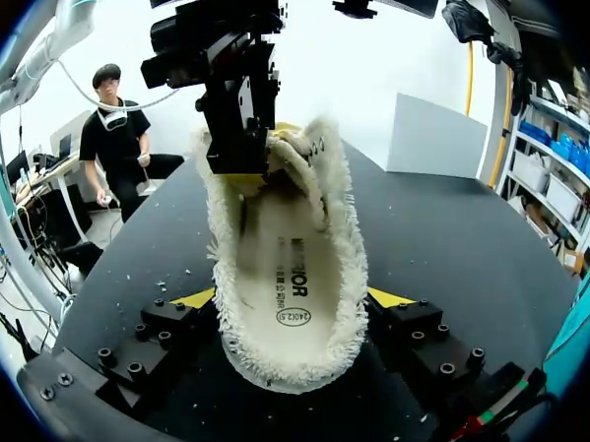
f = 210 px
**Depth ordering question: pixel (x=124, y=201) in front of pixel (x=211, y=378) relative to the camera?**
No.

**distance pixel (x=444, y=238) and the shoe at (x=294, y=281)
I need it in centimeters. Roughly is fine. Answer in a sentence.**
The actual distance between pixel (x=444, y=238) and the shoe at (x=294, y=281) is close to 18 centimetres.

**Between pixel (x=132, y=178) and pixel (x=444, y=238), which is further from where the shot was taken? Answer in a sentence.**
In this photo, of pixel (x=444, y=238) and pixel (x=132, y=178), the more distant one is pixel (x=132, y=178).

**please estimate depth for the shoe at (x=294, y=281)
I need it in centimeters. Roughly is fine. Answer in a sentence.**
The shoe at (x=294, y=281) sits 12 centimetres from the camera.

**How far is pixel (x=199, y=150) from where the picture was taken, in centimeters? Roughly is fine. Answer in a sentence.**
The estimated depth of pixel (x=199, y=150) from the camera is 11 centimetres.

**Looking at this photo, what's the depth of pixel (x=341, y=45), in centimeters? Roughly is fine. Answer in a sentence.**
Relative to the camera, pixel (x=341, y=45) sits at a depth of 100 centimetres.

